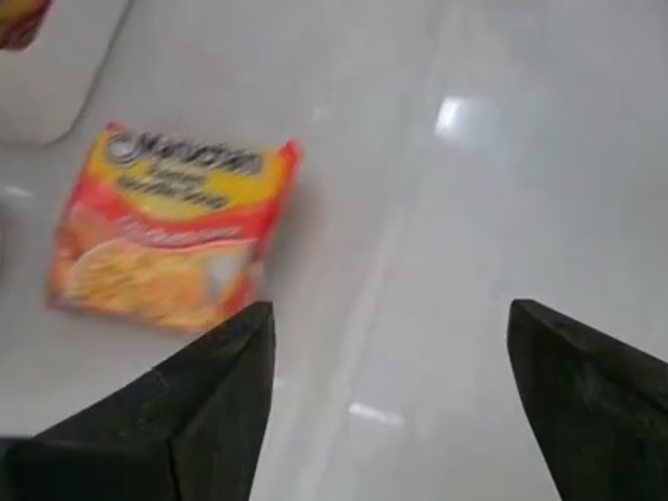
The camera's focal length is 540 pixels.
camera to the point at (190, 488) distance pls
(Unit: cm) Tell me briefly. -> The point at (190, 488) is at a depth of 6.5 cm.
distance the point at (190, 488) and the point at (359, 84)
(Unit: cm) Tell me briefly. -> The estimated distance from the point at (359, 84) to the point at (190, 488) is 29.9 cm.
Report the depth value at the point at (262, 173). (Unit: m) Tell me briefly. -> The point at (262, 173) sits 0.289 m from the camera.
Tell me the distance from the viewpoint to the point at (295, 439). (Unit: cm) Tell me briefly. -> Along the camera's viewing axis, the point at (295, 439) is 27.0 cm out.
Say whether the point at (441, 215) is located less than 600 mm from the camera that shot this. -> Yes.
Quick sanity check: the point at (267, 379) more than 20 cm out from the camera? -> No.
